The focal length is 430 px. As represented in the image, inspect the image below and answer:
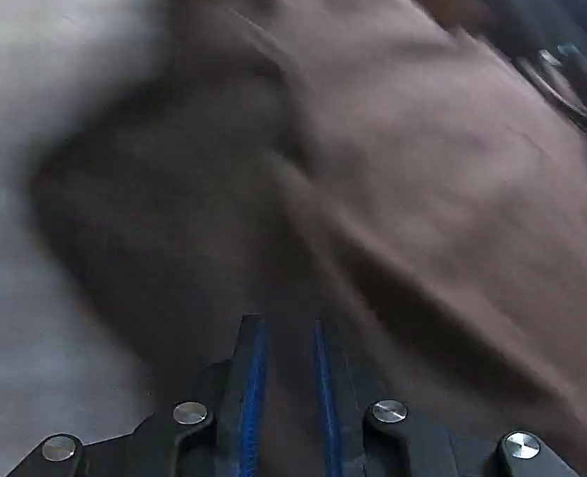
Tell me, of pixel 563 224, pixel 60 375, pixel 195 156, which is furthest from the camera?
pixel 563 224

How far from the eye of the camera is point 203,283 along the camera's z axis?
0.575 feet

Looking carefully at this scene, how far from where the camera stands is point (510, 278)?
0.757ft

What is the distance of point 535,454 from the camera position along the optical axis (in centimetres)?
6.3

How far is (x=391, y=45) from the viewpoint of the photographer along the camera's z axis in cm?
28.6

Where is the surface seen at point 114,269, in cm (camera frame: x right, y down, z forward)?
(-7.4, 1.4, 16.9)

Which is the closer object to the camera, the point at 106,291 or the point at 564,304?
the point at 106,291

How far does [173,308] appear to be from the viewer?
169mm

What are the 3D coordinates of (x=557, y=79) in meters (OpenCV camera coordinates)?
(0.277, -0.162, 0.368)

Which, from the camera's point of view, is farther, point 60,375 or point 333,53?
point 333,53

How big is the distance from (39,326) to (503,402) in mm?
219

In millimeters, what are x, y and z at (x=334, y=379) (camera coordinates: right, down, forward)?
(9, 31, 90)

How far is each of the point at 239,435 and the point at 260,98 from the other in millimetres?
187

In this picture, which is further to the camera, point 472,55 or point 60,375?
point 472,55

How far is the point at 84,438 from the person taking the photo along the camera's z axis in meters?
0.138

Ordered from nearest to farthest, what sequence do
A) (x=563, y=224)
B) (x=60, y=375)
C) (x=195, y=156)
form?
(x=60, y=375) < (x=195, y=156) < (x=563, y=224)

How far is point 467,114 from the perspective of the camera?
0.933ft

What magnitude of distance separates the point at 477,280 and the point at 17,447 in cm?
23.3

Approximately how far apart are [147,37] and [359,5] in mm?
162

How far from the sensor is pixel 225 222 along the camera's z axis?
0.616ft

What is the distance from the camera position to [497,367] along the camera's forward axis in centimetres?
20.1
